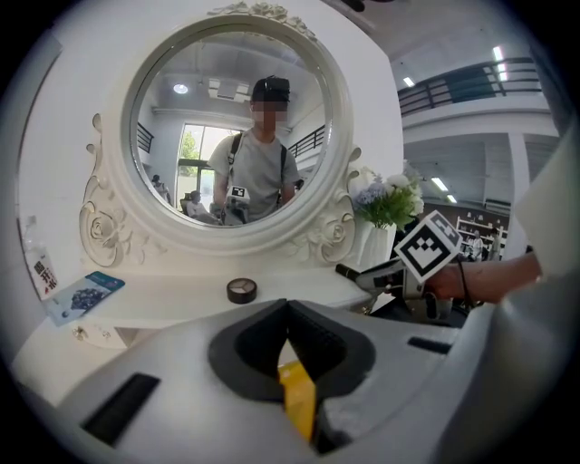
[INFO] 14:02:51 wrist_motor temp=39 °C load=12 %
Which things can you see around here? I can see a round mirror with a person reflected in it, a white dressing table, a bottle, a blue packet, a small round dark item, flowers in a white vase, grippers and a black-and-white marker.
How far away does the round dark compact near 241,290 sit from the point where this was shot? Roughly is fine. 8 in.
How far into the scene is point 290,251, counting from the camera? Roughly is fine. 12 in.
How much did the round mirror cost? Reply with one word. Unknown
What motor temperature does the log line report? The log line reports a motor temperature of 39 °C.
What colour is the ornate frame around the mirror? The mirror's frame is white or cream.
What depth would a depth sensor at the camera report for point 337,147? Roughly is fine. 11 in.
